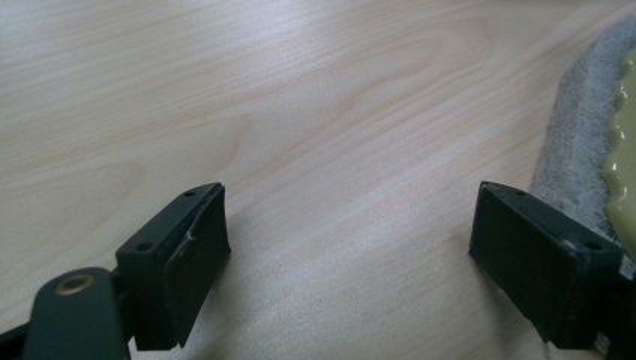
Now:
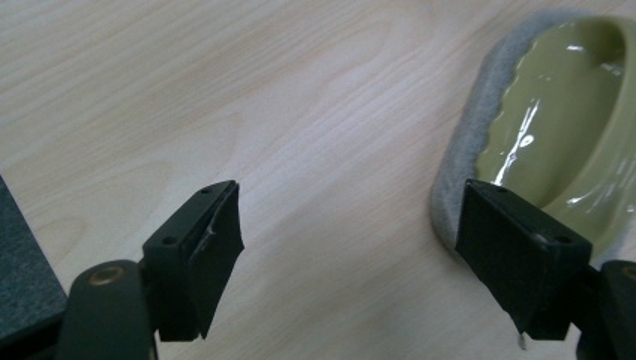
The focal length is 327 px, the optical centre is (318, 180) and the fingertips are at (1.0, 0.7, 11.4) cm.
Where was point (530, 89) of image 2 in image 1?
out of view
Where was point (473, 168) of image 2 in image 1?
[599, 177]
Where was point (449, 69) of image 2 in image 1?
[518, 87]
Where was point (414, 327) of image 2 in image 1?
out of view
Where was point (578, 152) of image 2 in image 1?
out of view
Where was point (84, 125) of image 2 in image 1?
[52, 115]
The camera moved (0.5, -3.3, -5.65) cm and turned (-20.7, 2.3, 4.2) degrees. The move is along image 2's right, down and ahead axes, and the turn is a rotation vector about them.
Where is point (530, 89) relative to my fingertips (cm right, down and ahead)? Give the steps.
In image 1: out of view, so can't triangulate
Depth ≈ 14.5 cm
Right of the camera = (x − centre x) × depth / focal length = (530 − 318) × 14.5 / 327 = 9.4 cm
Down from the camera = (y − centre y) × depth / focal length = (89 − 180) × 14.5 / 327 = -4.0 cm
From the fingertips = (right, down, depth) − fingertips = (9.4, -4.0, 14.5) − (1.0, 0.7, 11.4) = (8.4, -4.7, 3.1) cm
Between the fingers? no
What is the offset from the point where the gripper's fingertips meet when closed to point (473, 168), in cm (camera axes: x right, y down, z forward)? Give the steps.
In image 1: (599, 177)
Lens distortion: small
Without the rotation = (599, 177) rotated by (20.7, -2.3, -4.2) degrees = (593, 33)
Shift in y = 33 − 168 = -135 px
Pixels from centre = 33 − 180 = -147 px
Depth = (focal length × move down − pixels from centre × move ahead) / shift = (327 × (-3.3) − (-147) × (-5.65)) / (-135) = (-1079.1 − 830.55) / (-135) = -1909.65 / (-135) = 14.1 cm
Right of the camera = (x − centre x) × depth / focal length = (473 − 318) × 14.1 / 327 = 6.7 cm
Down from the camera = (y − centre y) × depth / focal length = (168 − 180) × 14.1 / 327 = -0.5 cm
From the fingertips = (right, down, depth) − fingertips = (6.7, -0.5, 14.1) − (1.0, 0.7, 11.4) = (5.7, -1.2, 2.7) cm
Between the fingers? no
